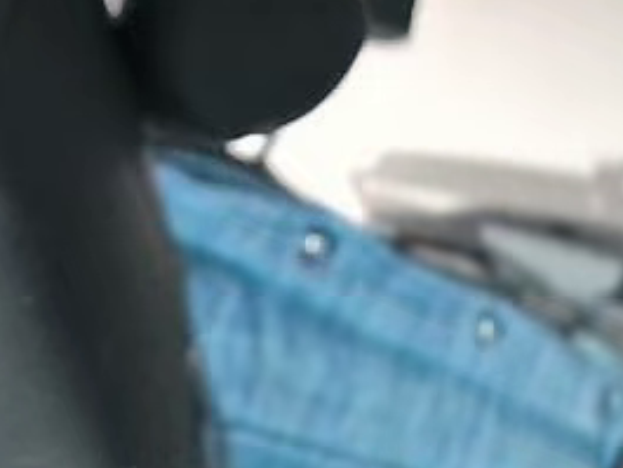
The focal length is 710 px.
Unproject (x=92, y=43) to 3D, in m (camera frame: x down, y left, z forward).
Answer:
(-0.019, 0.022, 0.068)

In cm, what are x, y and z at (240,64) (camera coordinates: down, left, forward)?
(-2.0, 0.8, 8.2)

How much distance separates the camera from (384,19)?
5.28 inches

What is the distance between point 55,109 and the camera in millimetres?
64

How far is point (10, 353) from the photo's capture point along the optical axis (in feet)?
0.224

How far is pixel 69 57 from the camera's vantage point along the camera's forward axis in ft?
0.213

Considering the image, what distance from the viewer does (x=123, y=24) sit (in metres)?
0.078

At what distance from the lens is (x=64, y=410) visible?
7.4 centimetres

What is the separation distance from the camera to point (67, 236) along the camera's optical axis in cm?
6.7

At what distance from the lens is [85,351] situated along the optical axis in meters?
0.073

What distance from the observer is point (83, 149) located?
2.66 inches
